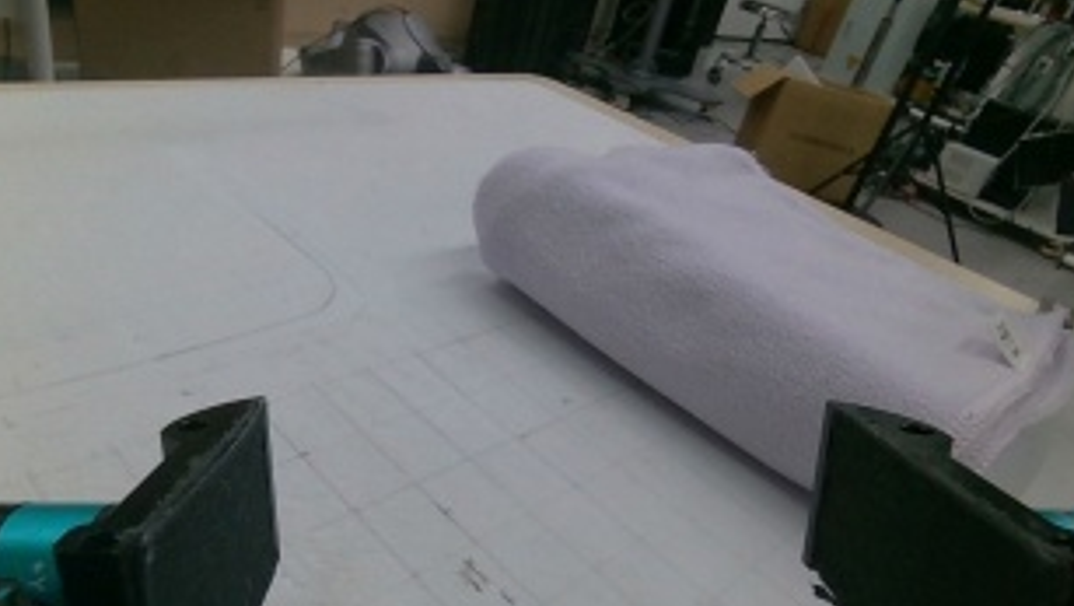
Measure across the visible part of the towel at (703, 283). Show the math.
Physical size ≈ 18.5 cm
Endpoints: (488, 177), (1011, 436)
Size in the image = √((1011 - 488)² + (436 - 177)²) = 584 px
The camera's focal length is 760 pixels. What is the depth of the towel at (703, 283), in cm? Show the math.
Distance = focal length · physical size / size in the image = 760 · 18.5 / 584 = 24.1 cm
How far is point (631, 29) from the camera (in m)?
3.48
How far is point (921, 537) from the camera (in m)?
0.08
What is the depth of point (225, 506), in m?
0.08
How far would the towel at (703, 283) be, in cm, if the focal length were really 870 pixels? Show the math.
Distance = focal length · physical size / size in the image = 870 · 18.5 / 584 = 27.6 cm
